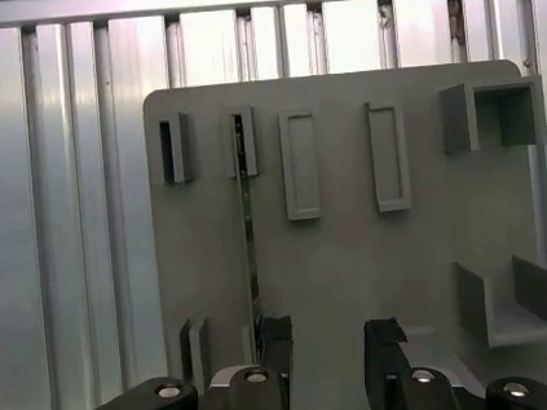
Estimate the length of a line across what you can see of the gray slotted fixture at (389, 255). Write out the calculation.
True size ~ 20.6 cm
Endpoints: (159, 276), (537, 242)
Apparent size = sqrt((537 - 159)**2 + (276 - 242)**2) = 380 px
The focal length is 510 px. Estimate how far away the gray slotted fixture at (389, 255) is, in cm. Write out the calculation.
Depth = focal length * true size / apparent size = 510 * 20.6 / 380 = 27.6 cm
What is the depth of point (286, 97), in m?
0.28
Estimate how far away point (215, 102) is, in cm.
27.6
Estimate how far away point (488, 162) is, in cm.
28.0
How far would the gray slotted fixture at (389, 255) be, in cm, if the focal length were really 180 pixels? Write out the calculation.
Depth = focal length * true size / apparent size = 180 * 20.6 / 380 = 9.8 cm
